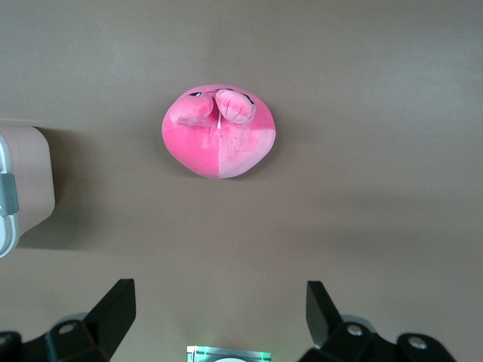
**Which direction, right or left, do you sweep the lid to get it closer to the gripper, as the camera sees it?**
Right.

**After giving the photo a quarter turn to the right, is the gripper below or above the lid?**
Below.

